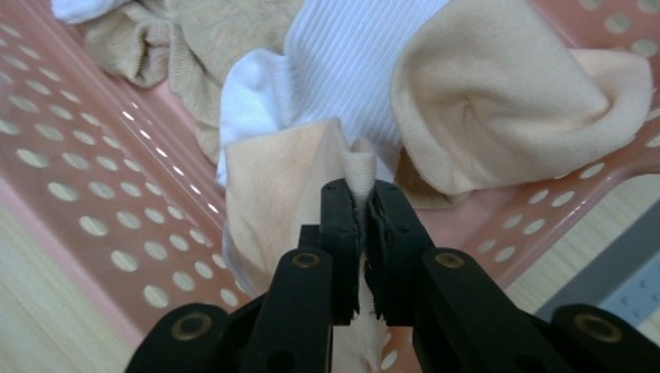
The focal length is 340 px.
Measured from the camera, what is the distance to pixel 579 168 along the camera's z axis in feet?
0.428

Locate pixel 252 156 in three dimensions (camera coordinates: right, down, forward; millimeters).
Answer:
(-31, -12, 137)

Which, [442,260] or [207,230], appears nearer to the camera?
[442,260]

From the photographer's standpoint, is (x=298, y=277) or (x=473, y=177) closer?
(x=298, y=277)

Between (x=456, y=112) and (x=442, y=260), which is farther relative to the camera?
(x=456, y=112)

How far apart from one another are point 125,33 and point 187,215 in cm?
9.4

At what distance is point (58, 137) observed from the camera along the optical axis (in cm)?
12.6

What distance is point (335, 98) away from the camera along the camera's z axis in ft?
0.489

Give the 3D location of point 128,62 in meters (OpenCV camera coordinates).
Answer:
(-0.098, -0.060, 0.163)

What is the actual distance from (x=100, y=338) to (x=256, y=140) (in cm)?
14.0

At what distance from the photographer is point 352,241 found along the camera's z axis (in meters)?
0.078

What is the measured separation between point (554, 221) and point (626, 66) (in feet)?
0.211

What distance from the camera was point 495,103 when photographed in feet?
0.388

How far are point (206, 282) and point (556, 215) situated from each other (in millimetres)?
133

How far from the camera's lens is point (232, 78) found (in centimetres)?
14.4

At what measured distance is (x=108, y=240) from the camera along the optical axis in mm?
106

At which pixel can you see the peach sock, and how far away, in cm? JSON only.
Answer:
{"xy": [273, 202], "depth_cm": 12.5}

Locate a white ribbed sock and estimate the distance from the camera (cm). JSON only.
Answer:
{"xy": [366, 62], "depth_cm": 15.3}

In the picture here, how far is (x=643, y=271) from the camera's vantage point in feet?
0.267
